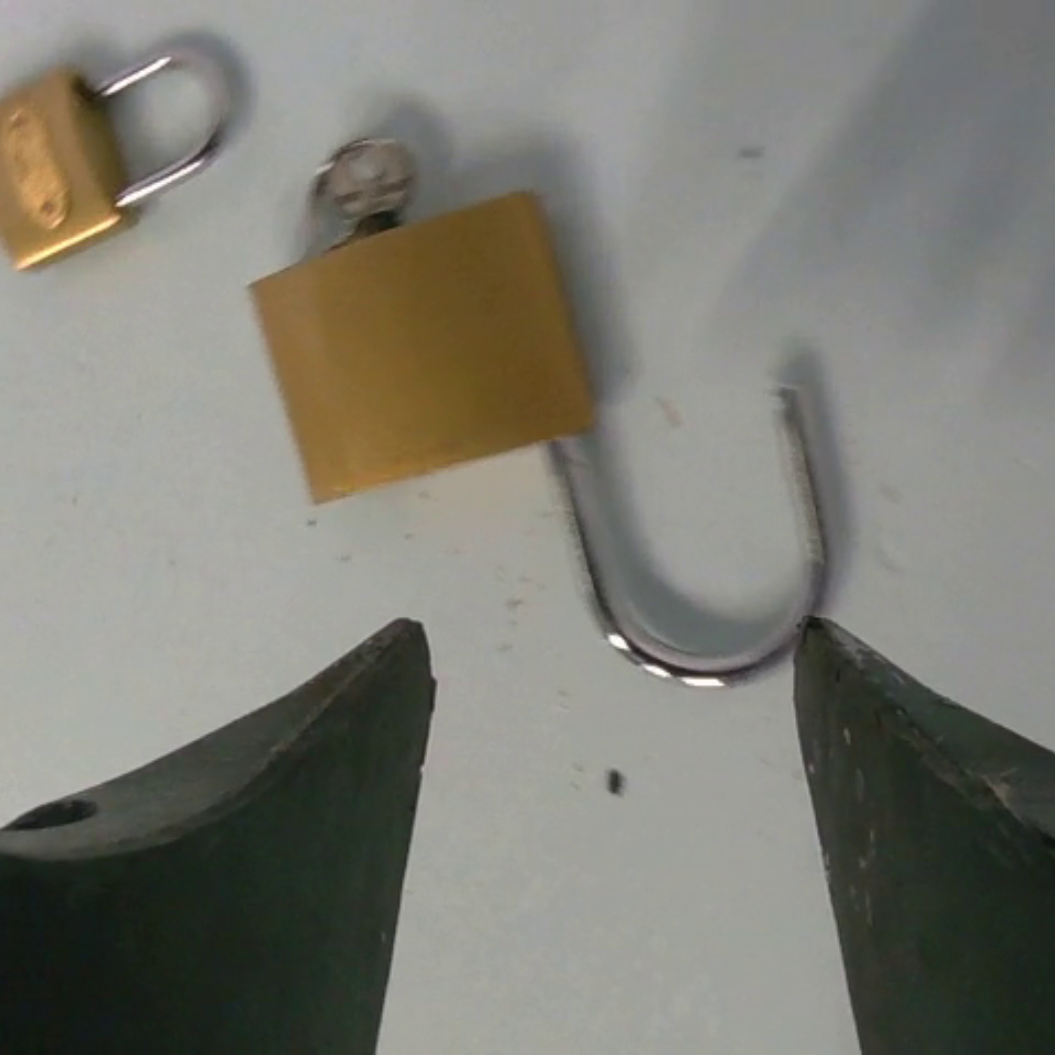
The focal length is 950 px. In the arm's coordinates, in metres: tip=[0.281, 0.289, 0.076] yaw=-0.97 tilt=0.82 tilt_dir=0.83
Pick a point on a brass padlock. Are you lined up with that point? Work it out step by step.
Brass padlock: pixel (40, 192)
Spot straight below the gripper: (678, 583)
Offset right in the picture ≈ -0.144 m
Offset up in the picture ≈ 0.088 m
Picture right, in the arm's axes = (cos(yaw), sin(yaw)) = (cos(-0.97), sin(-0.97)) = (0.565, -0.825)
Picture up, in the arm's axes = (-sin(yaw), cos(yaw)) = (0.825, 0.565)
Move = offset right × picture right + offset up × picture up = -0.144 × (0.565, -0.825) + 0.088 × (0.825, 0.565) = (-0.009, 0.169) m
Goal = tip + move = (0.281, 0.289) + (-0.009, 0.169) = (0.272, 0.458) m
Distance to move = √((-0.009)² + 0.169²) = 0.169 m
Lined up (within 0.02 m)? 0.169 ≥ 0.02, so no
